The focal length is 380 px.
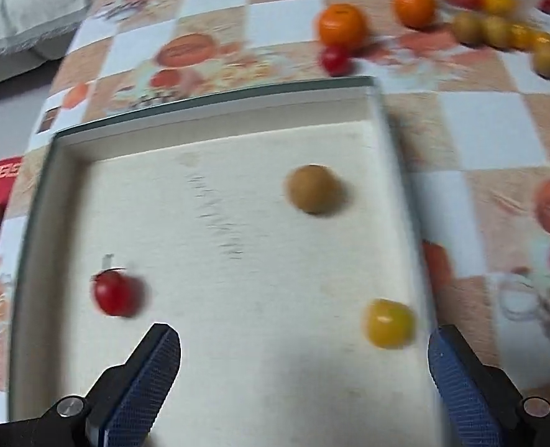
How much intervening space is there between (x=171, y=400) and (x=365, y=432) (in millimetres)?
95

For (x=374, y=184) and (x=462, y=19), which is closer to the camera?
(x=374, y=184)

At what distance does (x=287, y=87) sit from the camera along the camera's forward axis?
206mm

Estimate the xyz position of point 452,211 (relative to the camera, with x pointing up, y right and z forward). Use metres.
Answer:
(0.007, 0.097, 0.195)

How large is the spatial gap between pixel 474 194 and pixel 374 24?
16.4 centimetres

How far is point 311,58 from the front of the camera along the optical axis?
0.854 ft

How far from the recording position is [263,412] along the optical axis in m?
0.16

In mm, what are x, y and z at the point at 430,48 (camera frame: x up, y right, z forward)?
(132, 115, 250)

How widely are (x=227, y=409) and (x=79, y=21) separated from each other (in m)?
1.05

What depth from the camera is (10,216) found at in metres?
0.25

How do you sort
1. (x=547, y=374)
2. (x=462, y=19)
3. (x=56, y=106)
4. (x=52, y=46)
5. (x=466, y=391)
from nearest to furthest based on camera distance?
(x=466, y=391) → (x=547, y=374) → (x=462, y=19) → (x=56, y=106) → (x=52, y=46)

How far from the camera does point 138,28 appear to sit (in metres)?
0.32

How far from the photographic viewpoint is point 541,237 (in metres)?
0.18

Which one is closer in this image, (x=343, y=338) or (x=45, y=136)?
(x=343, y=338)

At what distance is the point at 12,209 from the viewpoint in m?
0.25

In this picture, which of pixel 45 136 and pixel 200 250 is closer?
pixel 200 250

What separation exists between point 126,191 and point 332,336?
6.02 inches

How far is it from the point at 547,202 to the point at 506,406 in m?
0.17

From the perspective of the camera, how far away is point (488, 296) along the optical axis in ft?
0.56

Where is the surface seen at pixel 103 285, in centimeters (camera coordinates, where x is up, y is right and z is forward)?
(-3.2, -8.9, 18.3)

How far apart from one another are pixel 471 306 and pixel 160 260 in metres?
0.17

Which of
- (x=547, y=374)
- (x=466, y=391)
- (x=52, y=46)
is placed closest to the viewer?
(x=466, y=391)

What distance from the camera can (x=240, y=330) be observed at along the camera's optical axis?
0.18 m
